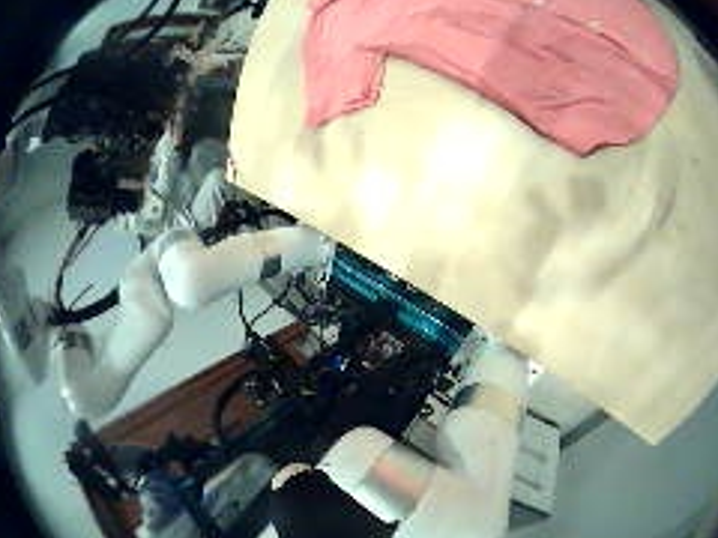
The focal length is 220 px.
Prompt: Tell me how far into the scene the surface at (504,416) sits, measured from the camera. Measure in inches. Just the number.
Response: 6.9

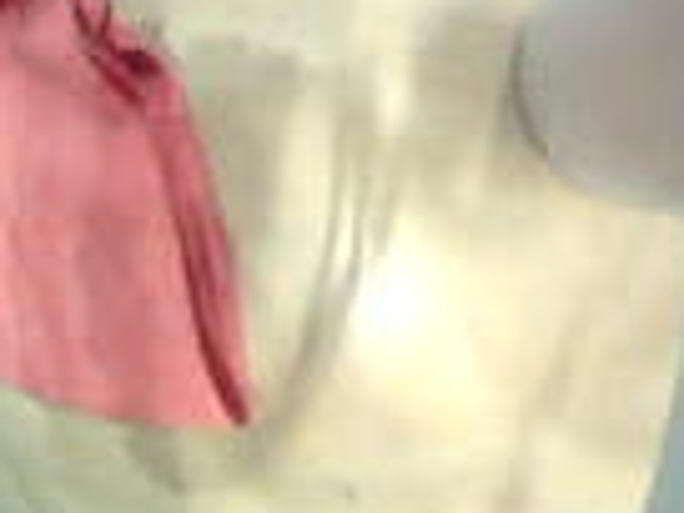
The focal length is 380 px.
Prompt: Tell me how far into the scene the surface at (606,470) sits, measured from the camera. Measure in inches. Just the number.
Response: 9.4

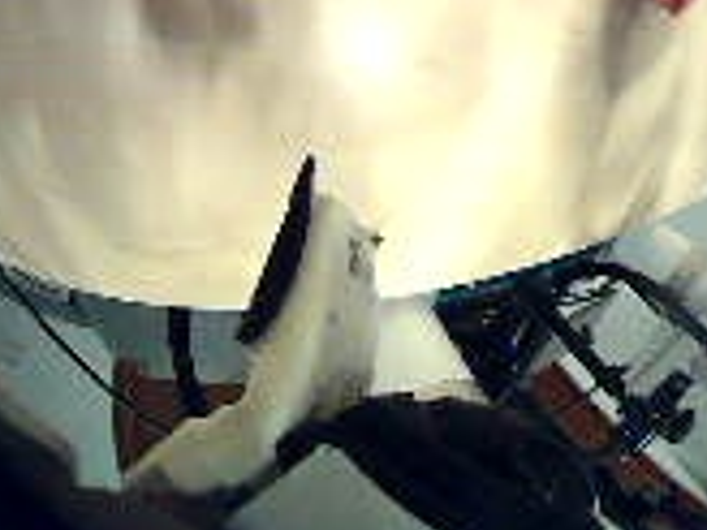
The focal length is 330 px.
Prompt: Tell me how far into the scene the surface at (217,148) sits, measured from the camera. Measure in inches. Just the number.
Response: 6.2

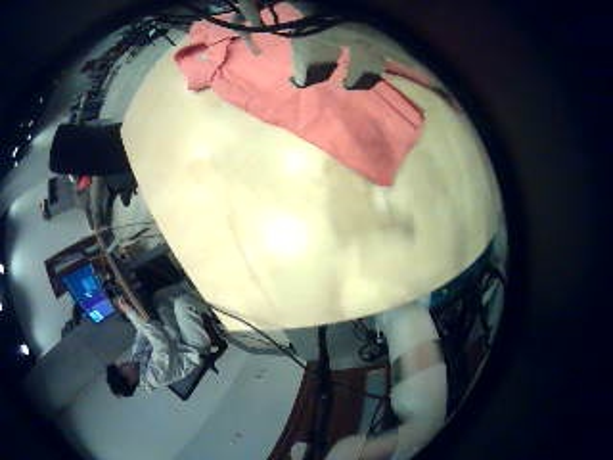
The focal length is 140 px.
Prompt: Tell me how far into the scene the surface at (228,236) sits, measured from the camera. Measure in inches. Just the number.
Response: 9.7

